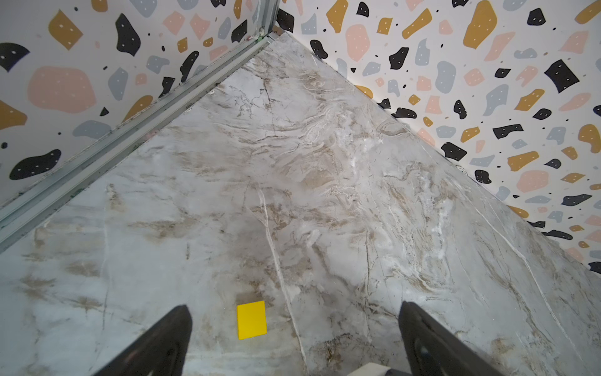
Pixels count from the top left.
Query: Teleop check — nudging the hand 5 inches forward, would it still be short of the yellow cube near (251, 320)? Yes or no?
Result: no
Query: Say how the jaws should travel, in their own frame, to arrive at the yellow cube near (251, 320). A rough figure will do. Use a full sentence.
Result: In the end effector's own frame, reaching the yellow cube near (251, 320) takes a move of 2 inches left, 5 inches down and 3 inches forward.
